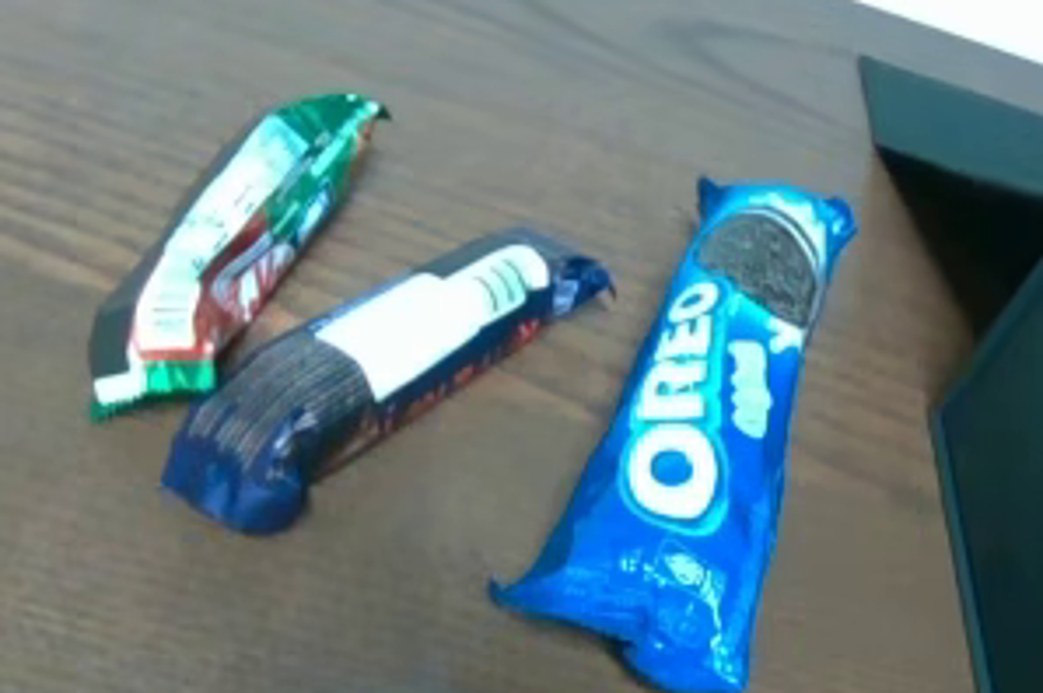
Operator: Placing cropped thumbnails of the green packet at [187, 302] and the blue Oreo packet at [645, 575] side by side in their original left-to-right order, which would be at the left end, the blue Oreo packet at [645, 575] or the green packet at [187, 302]?
Robot: the green packet
Operator: With y measured downward from the top of the image, whose center has the lower y number, the green packet at [187, 302] or the blue Oreo packet at [645, 575]?
Robot: the green packet
Operator: From the camera's view, would pushing the green packet at [187, 302] on its left side make it slide toward the blue Oreo packet at [645, 575]?
Robot: yes
